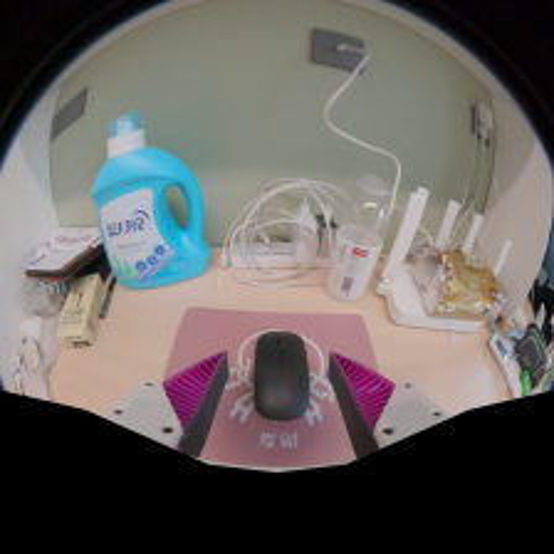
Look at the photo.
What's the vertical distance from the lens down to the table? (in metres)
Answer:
0.236 m
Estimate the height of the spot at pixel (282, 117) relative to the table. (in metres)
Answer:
0.247 m
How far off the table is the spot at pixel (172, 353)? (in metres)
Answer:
0.000 m
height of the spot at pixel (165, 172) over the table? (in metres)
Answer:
0.181 m
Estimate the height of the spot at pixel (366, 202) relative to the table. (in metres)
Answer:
0.158 m
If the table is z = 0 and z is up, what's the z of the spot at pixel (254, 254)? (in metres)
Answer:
0.025 m
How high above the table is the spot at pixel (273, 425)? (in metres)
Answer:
0.000 m
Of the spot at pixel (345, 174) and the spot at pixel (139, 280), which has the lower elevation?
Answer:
the spot at pixel (139, 280)
